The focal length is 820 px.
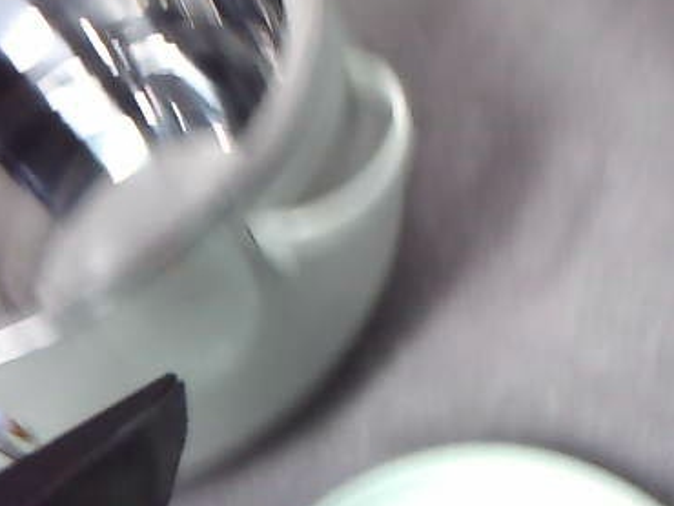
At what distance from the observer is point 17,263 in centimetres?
40.7

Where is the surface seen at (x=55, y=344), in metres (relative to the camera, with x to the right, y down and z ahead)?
(-0.081, 0.026, 0.256)

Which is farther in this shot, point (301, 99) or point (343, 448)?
point (343, 448)

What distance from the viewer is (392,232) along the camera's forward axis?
0.342 meters

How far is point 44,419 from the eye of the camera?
27.9cm

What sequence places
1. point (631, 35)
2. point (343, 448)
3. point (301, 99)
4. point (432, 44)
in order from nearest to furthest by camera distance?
point (301, 99) < point (343, 448) < point (631, 35) < point (432, 44)

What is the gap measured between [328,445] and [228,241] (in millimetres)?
125

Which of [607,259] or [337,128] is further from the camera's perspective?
[607,259]

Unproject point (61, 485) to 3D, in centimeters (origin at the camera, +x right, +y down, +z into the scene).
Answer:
(-3.0, 2.5, 9.6)

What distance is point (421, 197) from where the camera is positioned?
400 mm

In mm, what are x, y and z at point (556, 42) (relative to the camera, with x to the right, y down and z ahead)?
(117, -113, 425)

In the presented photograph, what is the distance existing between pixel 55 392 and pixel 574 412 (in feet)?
0.619

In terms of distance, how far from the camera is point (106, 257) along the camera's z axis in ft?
1.327

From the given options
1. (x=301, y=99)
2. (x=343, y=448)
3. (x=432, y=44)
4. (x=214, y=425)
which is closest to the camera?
(x=301, y=99)

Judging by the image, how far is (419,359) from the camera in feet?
1.170

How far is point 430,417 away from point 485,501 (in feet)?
0.153

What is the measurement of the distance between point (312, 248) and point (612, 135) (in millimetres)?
185

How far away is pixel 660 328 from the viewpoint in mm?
330

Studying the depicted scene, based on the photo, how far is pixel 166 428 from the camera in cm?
12.1

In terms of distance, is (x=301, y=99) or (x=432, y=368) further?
(x=432, y=368)

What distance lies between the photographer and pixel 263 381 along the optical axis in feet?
1.020

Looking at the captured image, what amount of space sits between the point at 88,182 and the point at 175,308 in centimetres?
18.8

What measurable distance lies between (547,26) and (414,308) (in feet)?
0.592
